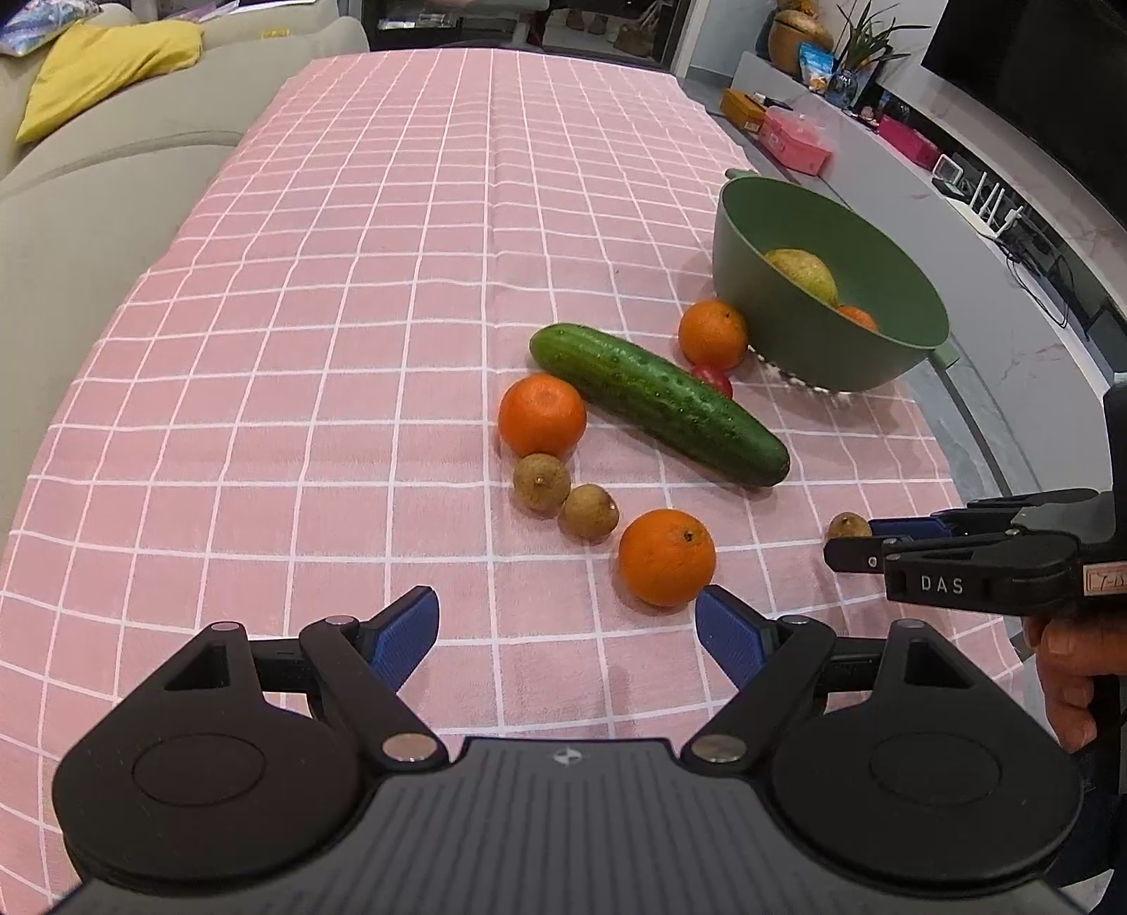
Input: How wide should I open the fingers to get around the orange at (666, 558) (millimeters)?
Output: 44 millimeters, roughly.
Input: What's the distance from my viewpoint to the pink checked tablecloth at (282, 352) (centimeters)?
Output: 28.3 centimeters, roughly.
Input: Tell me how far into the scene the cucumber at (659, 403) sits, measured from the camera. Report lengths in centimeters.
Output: The camera is 27.1 centimeters from the cucumber at (659, 403).
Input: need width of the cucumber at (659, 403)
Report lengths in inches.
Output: Just about 1.6 inches.
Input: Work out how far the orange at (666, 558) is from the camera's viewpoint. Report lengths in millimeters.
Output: Estimated at 220 millimeters.
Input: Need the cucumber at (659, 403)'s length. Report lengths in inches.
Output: That's around 6.2 inches.
